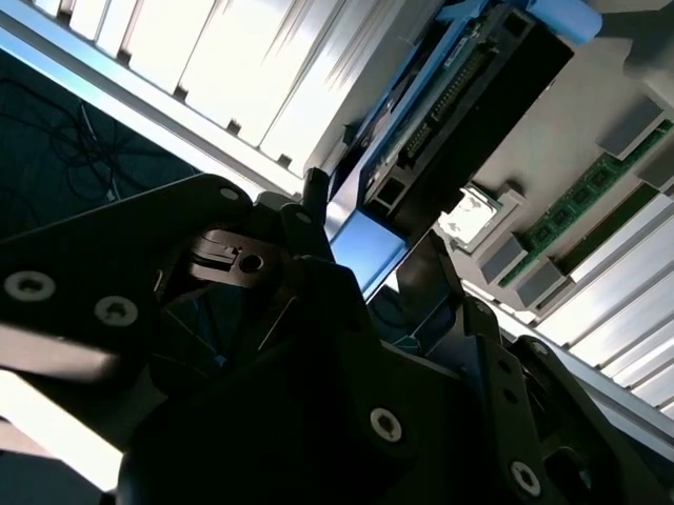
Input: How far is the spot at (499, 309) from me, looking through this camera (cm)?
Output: 33.7 cm, roughly.
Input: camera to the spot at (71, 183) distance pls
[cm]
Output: Roughly 119.1 cm from the viewpoint.
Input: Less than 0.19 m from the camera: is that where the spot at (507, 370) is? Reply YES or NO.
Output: YES
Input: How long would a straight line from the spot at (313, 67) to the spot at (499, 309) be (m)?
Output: They're about 0.232 m apart.
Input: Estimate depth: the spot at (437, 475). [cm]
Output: It's about 6.9 cm away.
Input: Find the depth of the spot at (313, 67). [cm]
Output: It's roughly 25.6 cm from the lens.
